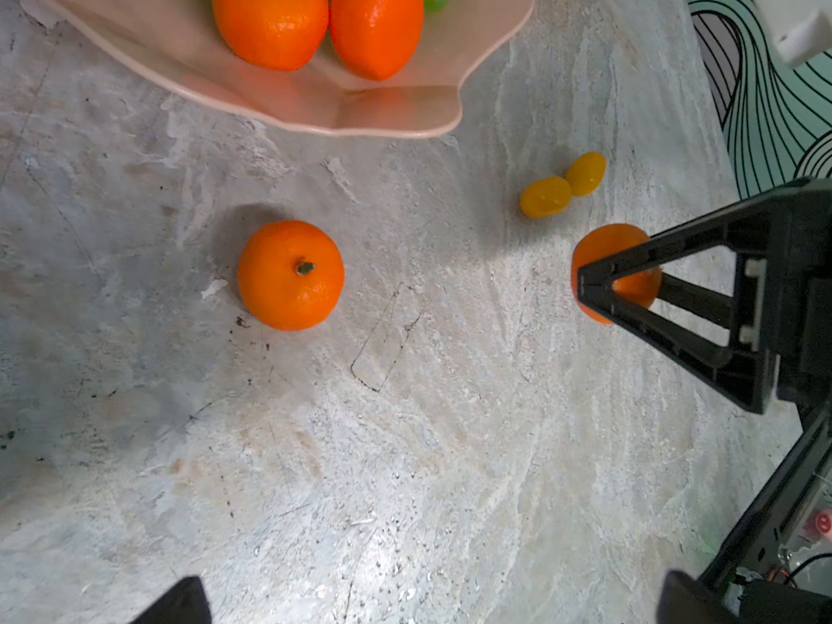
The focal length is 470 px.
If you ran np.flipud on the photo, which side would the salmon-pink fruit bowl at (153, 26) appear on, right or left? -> left
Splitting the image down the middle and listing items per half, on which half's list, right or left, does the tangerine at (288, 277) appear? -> left
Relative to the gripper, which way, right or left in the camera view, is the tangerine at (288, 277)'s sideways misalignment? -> left
